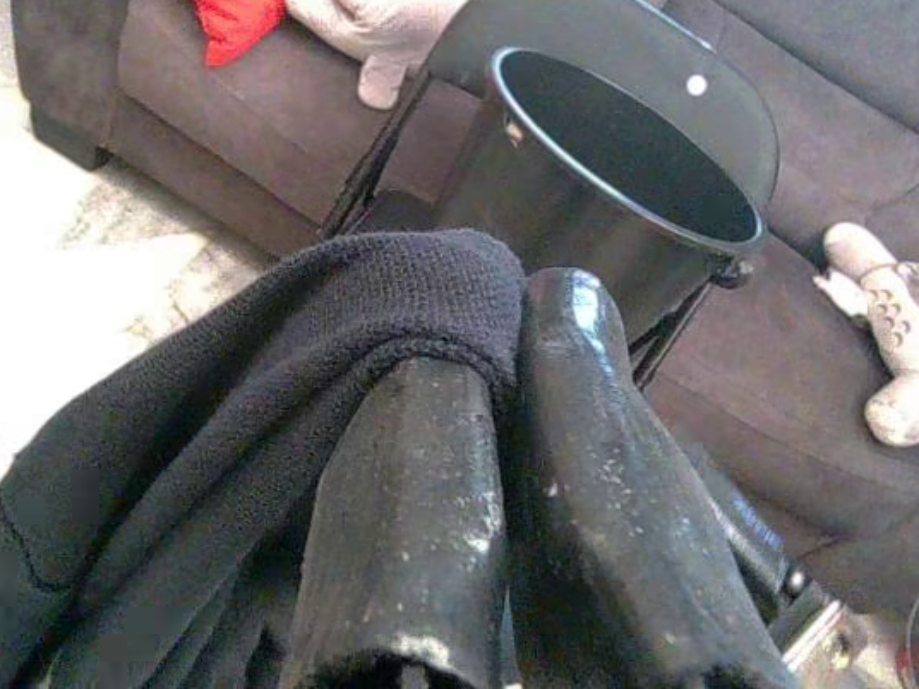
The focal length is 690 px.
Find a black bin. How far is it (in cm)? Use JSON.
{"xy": [571, 170], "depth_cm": 54.5}
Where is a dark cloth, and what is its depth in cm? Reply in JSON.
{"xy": [132, 552], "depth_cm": 10.6}
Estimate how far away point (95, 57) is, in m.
1.013
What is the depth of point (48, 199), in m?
1.099
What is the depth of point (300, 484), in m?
0.082
